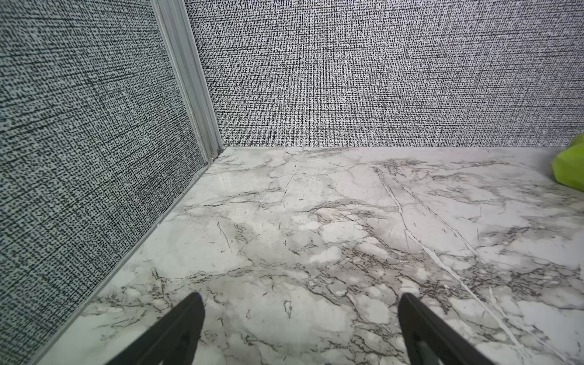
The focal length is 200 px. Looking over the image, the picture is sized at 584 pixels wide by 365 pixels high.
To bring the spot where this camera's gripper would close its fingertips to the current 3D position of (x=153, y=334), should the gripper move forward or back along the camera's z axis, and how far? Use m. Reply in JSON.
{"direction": "back", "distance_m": 0.027}

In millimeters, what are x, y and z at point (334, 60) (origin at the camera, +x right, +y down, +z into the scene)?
(74, -246, 427)

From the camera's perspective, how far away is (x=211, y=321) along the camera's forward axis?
192mm

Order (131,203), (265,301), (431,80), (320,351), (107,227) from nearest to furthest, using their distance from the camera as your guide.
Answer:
(320,351)
(265,301)
(107,227)
(131,203)
(431,80)

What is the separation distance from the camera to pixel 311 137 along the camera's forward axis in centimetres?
50.4

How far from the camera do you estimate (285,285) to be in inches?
8.48

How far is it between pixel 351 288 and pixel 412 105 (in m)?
0.407

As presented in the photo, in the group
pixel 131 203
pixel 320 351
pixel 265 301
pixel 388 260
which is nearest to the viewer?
pixel 320 351

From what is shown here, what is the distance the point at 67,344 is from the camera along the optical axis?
0.183m

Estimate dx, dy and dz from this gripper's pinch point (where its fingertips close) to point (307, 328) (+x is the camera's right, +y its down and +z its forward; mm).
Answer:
(8, 68, 89)

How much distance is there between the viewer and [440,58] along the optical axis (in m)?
0.403

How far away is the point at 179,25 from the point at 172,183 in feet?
0.953

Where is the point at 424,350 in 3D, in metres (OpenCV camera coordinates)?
(0.037, 0.046, 0.061)

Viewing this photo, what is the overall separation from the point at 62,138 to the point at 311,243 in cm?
32.2

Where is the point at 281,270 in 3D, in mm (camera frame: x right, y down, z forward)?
(-20, 88, 229)

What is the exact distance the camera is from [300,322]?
187mm

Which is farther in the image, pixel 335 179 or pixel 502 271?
pixel 335 179

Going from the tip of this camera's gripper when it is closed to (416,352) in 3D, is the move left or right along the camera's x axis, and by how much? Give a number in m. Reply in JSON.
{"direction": "right", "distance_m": 0.038}

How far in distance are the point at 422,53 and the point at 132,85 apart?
20.81 inches

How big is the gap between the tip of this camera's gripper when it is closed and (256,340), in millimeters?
118

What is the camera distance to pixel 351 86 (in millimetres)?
447

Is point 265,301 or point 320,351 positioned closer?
point 320,351

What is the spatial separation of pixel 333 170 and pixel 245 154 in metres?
0.200

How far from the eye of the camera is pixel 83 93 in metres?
0.265

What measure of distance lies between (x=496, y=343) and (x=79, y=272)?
45.5 cm

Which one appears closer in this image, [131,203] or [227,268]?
[227,268]

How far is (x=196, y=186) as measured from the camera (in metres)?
0.366
